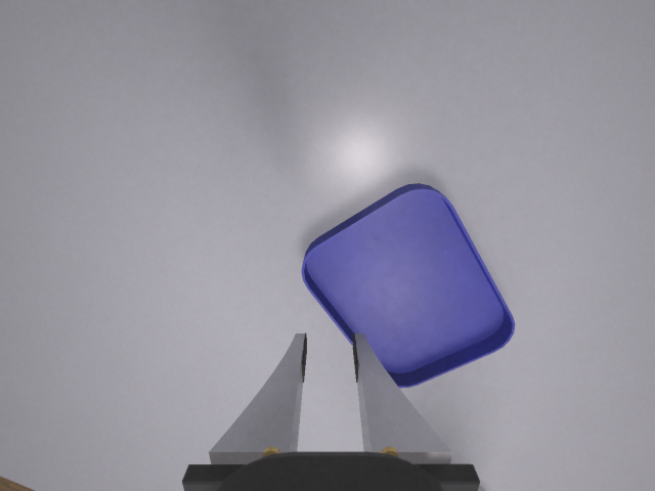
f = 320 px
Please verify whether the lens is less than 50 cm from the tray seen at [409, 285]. Yes
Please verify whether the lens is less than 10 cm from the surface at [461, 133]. No
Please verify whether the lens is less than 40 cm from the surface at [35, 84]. Yes
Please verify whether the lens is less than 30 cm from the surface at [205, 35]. Yes
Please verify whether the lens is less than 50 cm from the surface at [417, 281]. Yes
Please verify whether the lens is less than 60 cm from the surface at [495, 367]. Yes
